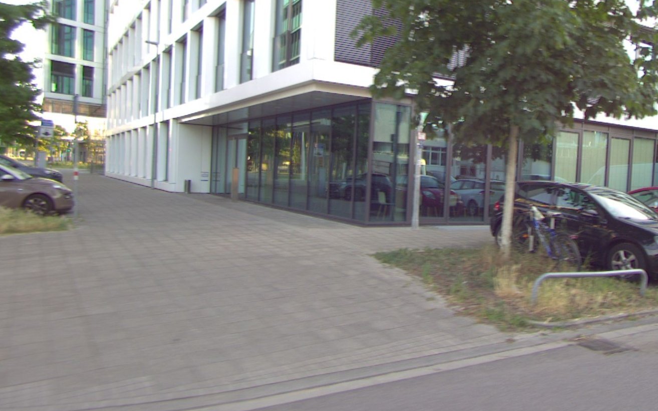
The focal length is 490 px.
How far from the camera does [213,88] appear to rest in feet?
62.7

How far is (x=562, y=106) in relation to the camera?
6.84m

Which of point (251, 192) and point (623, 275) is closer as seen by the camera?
point (623, 275)

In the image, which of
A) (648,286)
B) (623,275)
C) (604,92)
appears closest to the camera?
(604,92)

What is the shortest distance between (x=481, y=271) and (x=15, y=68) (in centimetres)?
1025

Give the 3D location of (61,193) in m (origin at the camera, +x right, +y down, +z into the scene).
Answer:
(-6.91, -0.31, 13.70)

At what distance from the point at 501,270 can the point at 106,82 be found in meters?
45.0

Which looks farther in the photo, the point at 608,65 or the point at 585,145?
the point at 585,145

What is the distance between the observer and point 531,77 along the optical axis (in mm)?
5645

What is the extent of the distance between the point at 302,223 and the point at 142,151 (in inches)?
867

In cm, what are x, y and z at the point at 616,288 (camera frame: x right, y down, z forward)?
(379, 105, 620)

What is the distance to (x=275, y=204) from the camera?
55.9 feet

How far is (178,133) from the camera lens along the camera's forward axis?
23729mm

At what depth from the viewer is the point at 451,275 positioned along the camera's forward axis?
6728mm

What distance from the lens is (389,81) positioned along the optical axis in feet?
23.1

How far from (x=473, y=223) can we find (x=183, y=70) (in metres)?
16.3

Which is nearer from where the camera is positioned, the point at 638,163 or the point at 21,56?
the point at 21,56

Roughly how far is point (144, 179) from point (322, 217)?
18.3 m

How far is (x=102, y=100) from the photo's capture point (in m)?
51.9

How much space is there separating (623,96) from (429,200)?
11.9 m

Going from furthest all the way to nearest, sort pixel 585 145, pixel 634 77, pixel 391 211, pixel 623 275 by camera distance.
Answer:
pixel 585 145 > pixel 391 211 > pixel 623 275 > pixel 634 77

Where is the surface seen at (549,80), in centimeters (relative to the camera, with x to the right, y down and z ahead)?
(264, -145, 565)

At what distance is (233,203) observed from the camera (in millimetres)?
16765
